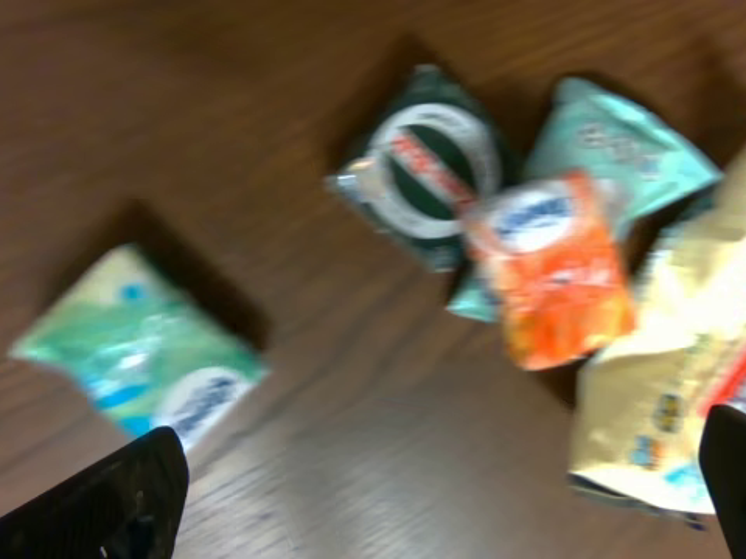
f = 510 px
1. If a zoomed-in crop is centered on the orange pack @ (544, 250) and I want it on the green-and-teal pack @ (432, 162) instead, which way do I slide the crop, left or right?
left
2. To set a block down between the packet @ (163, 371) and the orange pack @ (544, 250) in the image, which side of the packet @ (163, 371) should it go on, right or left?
right
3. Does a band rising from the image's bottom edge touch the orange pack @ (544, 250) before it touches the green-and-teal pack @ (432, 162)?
yes
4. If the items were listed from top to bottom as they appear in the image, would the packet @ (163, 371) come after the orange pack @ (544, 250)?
yes
